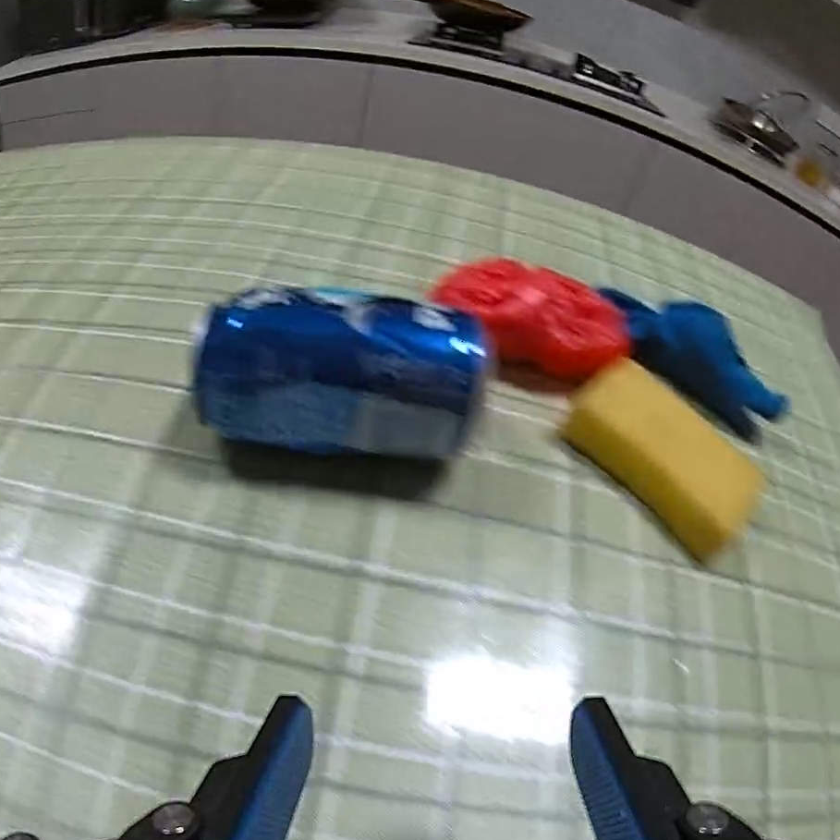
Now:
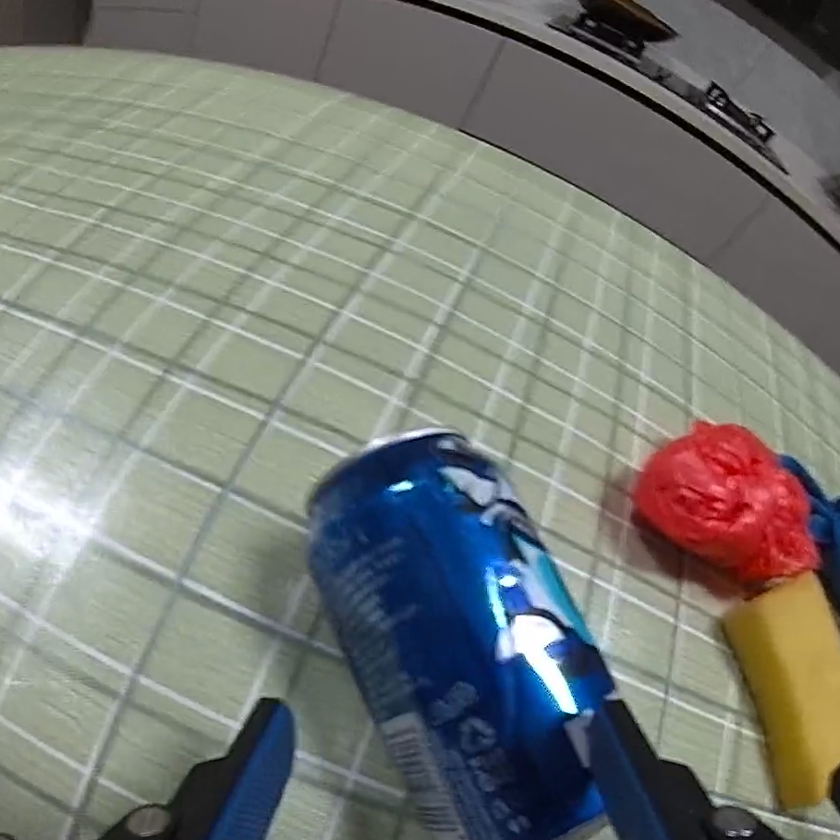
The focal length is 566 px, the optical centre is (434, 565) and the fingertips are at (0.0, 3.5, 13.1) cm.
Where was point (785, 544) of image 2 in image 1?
[573, 328]
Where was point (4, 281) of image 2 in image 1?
out of view
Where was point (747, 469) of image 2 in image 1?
[515, 275]
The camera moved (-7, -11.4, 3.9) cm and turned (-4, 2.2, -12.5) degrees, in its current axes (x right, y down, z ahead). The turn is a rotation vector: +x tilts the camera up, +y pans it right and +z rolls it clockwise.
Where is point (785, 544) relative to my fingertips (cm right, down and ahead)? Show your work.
Match in image 1: (573, 328)
Lens distortion: too large to triangulate
Depth: about 21.7 cm
Right of the camera: about 15.7 cm
Down from the camera: about -0.9 cm
From the fingertips = (right, down, depth) - fingertips = (15.7, -0.9, 21.7) - (0.0, 3.5, 13.1) = (15.7, -4.4, 8.6) cm
Is that point where the fingertips would close? no
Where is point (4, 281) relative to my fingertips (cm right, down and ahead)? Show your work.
Match in image 1: out of view, so can't triangulate
Depth: about 17.8 cm
Right of the camera: about -19.7 cm
Down from the camera: about -13.0 cm
From the fingertips = (right, down, depth) - fingertips = (-19.7, -13.0, 17.8) - (0.0, 3.5, 13.1) = (-19.7, -16.5, 4.7) cm
Is that point where the fingertips would close? no
